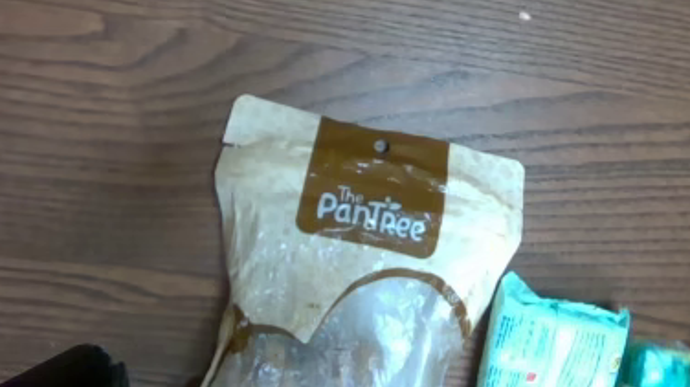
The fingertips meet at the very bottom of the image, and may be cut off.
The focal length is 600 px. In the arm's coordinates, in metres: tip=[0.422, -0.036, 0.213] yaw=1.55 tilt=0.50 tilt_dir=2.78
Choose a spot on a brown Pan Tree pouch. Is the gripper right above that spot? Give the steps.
Brown Pan Tree pouch: at (371, 215)
Where the gripper would land: (330, 248)
Error right in the image: about 0.020 m
Error up in the image: about 0.015 m
Image right, in the arm's axes = (cos(yaw), sin(yaw)) = (cos(1.55), sin(1.55)) = (0.021, 1.000)
Image up, in the arm's axes = (-sin(yaw), cos(yaw)) = (-1.000, 0.021)
Move = error right * image right + error up * image up = 0.020 * (0.021, 1.000) + 0.015 * (-1.000, 0.021) = (-0.015, 0.020) m
New position = tip + move = (0.422, -0.036) + (-0.015, 0.020) = (0.407, -0.016) m
Length of the move = sqrt((-0.015)^2 + 0.020^2) = 0.025 m
Lined up (within 0.02 m)? 0.025 >= 0.02, so no
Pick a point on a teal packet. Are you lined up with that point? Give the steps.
Teal packet: at (555, 347)
Where the gripper would land: (330, 248)
Error right in the image: about 0.115 m
Error up in the image: about -0.052 m
Image right, in the arm's axes = (cos(yaw), sin(yaw)) = (cos(1.55), sin(1.55)) = (0.021, 1.000)
Image up, in the arm's axes = (-sin(yaw), cos(yaw)) = (-1.000, 0.021)
Move = error right * image right + error up * image up = 0.115 * (0.021, 1.000) + (-0.052) * (-1.000, 0.021) = (0.054, 0.114) m
New position = tip + move = (0.422, -0.036) + (0.054, 0.114) = (0.476, 0.078) m
Length of the move = sqrt(0.054^2 + 0.114^2) = 0.126 m
Lined up (within 0.02 m)? 0.126 >= 0.02, so no
